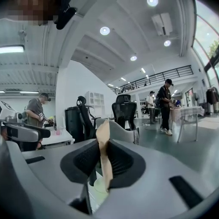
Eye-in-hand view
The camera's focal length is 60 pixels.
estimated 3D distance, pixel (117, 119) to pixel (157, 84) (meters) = 5.01
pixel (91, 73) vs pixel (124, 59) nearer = pixel (91, 73)
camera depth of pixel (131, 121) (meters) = 1.30
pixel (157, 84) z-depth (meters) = 4.17
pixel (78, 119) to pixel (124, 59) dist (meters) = 7.05
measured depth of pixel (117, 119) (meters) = 1.26
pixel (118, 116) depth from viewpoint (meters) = 1.24
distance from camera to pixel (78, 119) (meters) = 1.33
